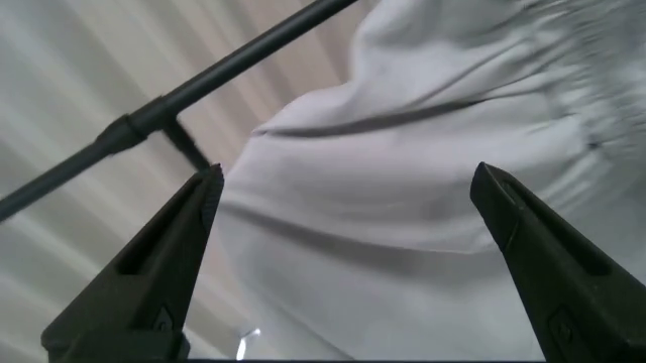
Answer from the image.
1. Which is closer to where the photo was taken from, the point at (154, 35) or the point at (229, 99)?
the point at (154, 35)
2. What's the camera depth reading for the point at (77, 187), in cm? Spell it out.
ninety-eight centimetres
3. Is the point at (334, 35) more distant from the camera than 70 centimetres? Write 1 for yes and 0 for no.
1
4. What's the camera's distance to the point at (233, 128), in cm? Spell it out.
one hundred seven centimetres
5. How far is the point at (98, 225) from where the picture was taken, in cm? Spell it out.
one hundred five centimetres
